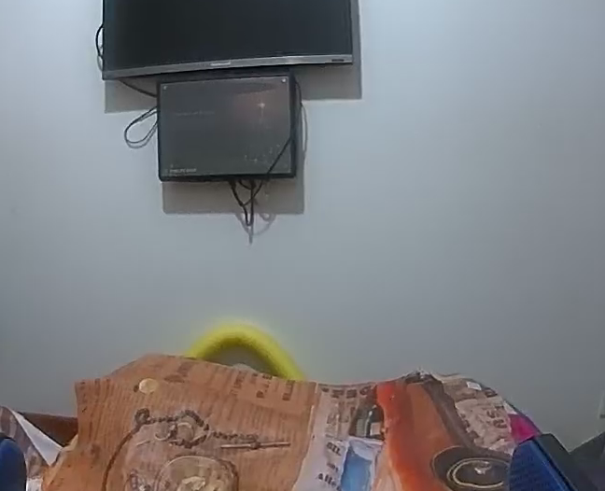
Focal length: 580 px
Tell me the distance from the viewpoint to point (x=9, y=264). Answer in meters. The depth is 1.72 meters.
Tell me the distance from the viewpoint to point (x=164, y=289). Answer in meters. The depth is 1.70 meters.
Tell me the distance from the viewpoint to point (x=109, y=53). Answer in meters. The depth is 1.56 meters.
Tell me the distance from the viewpoint to point (x=302, y=269). Answer in meters. The depth is 1.67 meters.
Tell me the distance from the viewpoint to point (x=378, y=145). Answer in meters. The depth is 1.61 meters.
Tell me the distance from the viewpoint to point (x=157, y=313). Answer in meters. The depth is 1.71 meters.
